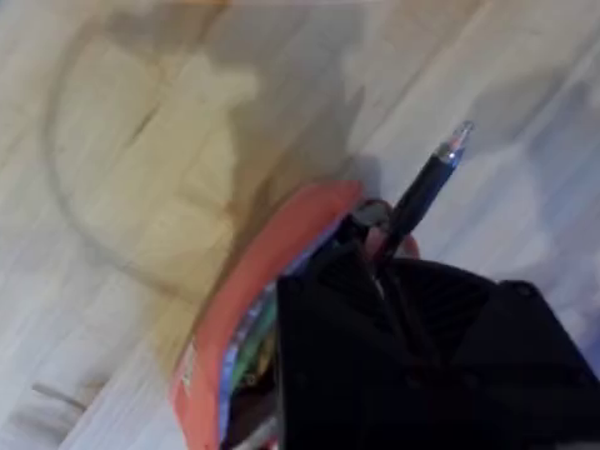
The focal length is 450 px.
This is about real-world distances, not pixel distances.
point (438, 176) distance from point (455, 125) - 7 inches.
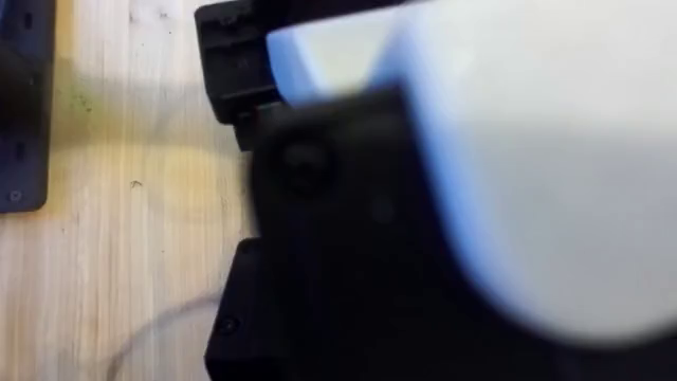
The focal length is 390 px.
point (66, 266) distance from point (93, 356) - 3 inches.
